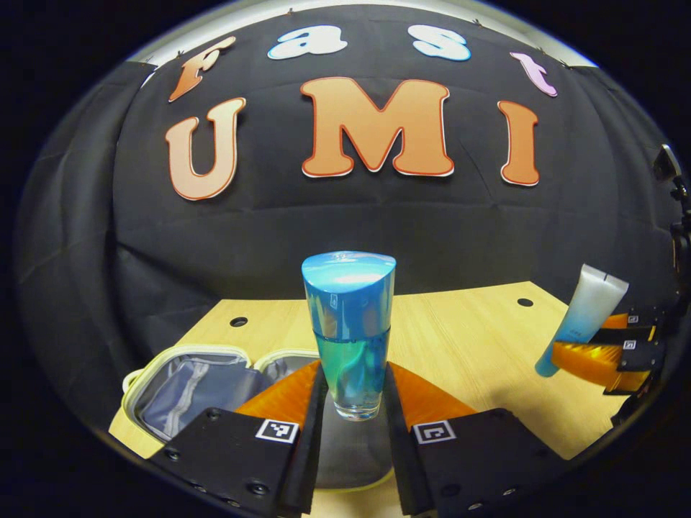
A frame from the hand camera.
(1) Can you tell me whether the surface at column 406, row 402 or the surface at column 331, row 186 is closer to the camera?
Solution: The surface at column 406, row 402
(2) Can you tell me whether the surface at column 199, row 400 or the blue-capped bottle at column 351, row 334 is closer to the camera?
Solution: The blue-capped bottle at column 351, row 334
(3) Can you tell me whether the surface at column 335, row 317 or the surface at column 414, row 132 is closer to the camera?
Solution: The surface at column 335, row 317
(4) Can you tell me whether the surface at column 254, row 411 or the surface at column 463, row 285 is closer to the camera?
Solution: The surface at column 254, row 411
